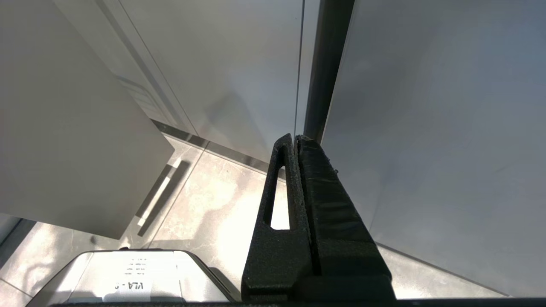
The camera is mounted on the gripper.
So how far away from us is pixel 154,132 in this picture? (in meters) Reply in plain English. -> The distance from the camera to pixel 154,132 is 0.738 meters.
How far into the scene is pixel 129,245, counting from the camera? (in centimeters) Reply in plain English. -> From the lens, pixel 129,245 is about 85.4 centimeters away.
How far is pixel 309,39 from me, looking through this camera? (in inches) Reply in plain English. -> Pixel 309,39 sits 14.4 inches from the camera.
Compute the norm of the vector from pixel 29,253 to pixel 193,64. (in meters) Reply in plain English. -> A string stretched from pixel 29,253 to pixel 193,64 would measure 0.851 meters.
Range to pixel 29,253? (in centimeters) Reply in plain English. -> Looking through the camera, pixel 29,253 is about 85.8 centimeters away.
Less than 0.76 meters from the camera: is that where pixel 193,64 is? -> Yes.
